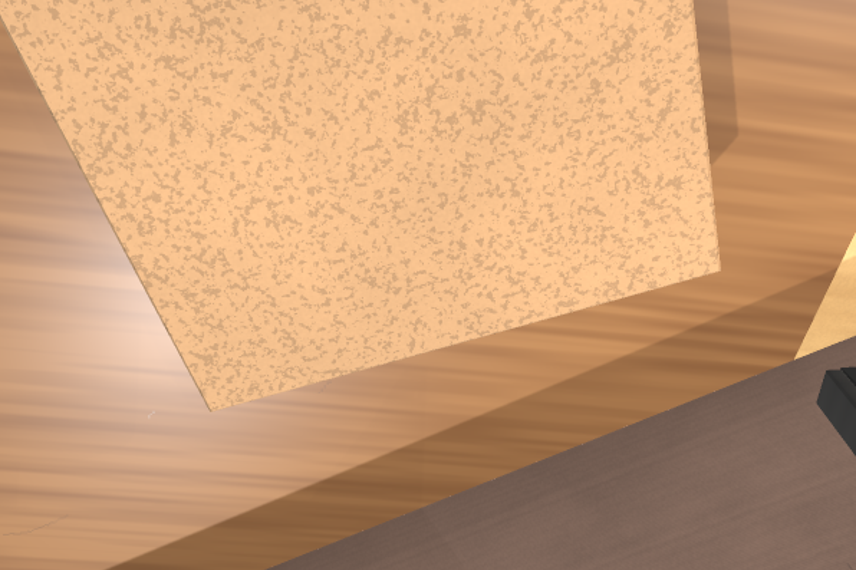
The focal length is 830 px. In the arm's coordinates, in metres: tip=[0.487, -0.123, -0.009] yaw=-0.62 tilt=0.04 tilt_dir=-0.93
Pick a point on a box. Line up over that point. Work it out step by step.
Box: pixel (368, 129)
Going straight down, the gripper lands at: (361, 146)
Offset right in the picture ≈ 0.001 m
Offset up in the picture ≈ 0.003 m
Picture right, in the arm's axes = (cos(yaw), sin(yaw)) = (cos(-0.62), sin(-0.62)) = (0.814, -0.581)
Picture up, in the arm's axes = (-sin(yaw), cos(yaw)) = (0.581, 0.814)
Move = offset right * picture right + offset up * picture up = 0.001 * (0.814, -0.581) + 0.003 * (0.581, 0.814) = (0.003, 0.002) m
New position = tip + move = (0.487, -0.123) + (0.003, 0.002) = (0.490, -0.121) m
Length of the move = sqrt(0.003^2 + 0.002^2) = 0.004 m
Lined up to begin with (within 0.02 m)? 0.004 < 0.02, so yes
